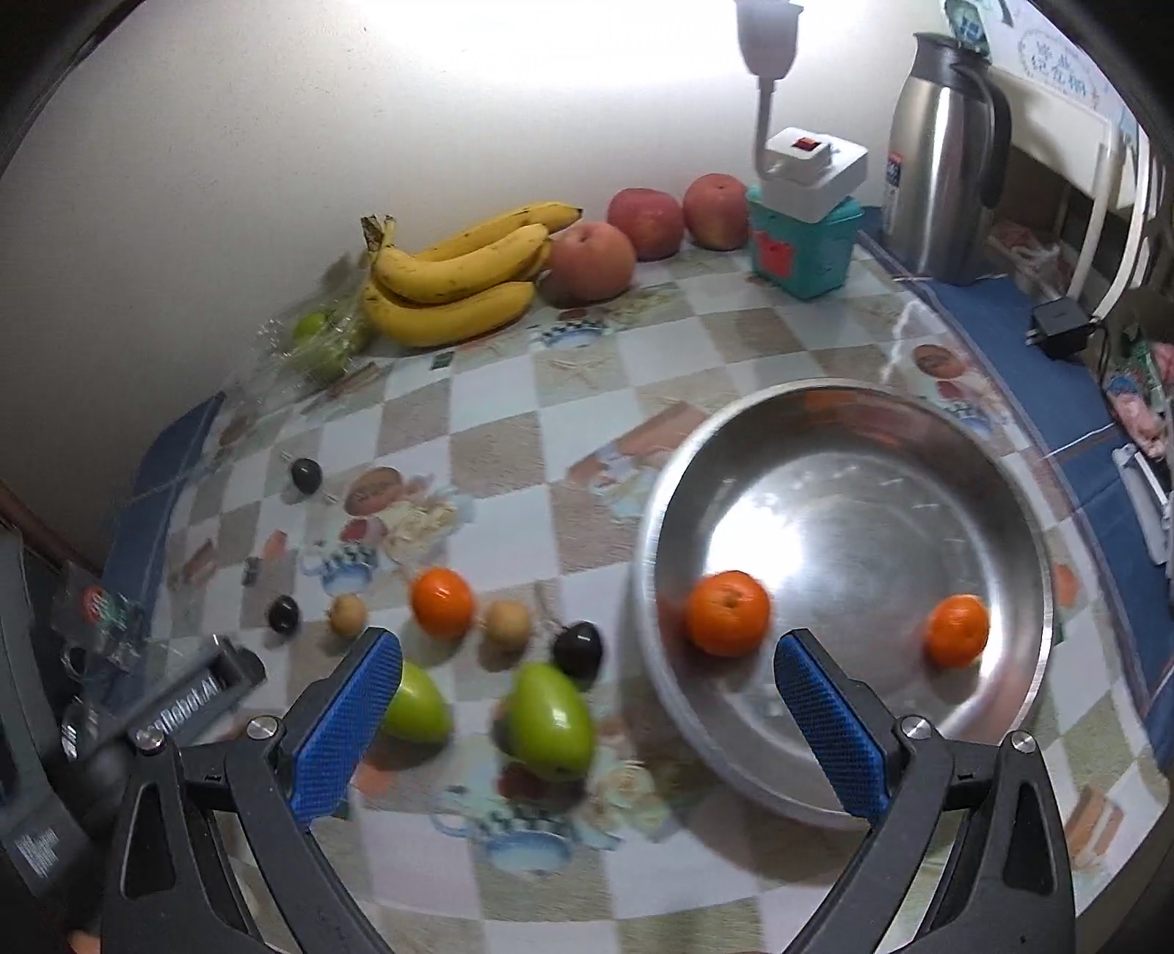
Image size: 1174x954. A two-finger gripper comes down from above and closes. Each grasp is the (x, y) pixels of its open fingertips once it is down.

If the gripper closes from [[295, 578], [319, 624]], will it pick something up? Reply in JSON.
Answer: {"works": false, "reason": "slips"}

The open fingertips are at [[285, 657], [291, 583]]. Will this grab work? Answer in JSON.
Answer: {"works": true}

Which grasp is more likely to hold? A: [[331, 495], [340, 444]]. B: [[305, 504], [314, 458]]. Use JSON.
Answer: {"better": "B", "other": "misses"}

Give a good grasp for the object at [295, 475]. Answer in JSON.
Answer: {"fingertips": [[293, 501], [329, 456]]}

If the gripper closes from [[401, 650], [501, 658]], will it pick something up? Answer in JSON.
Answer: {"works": false, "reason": "slips"}

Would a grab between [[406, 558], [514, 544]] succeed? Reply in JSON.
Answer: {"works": false, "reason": "misses"}

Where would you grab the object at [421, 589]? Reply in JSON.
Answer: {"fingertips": [[424, 654], [480, 567]]}

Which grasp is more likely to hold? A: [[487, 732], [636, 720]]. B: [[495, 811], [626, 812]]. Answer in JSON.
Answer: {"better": "A", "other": "misses"}

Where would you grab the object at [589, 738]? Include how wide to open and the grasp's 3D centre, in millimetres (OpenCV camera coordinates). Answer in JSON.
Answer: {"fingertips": [[500, 724], [622, 718]], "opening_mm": 59, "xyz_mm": [-12, 101, 192]}

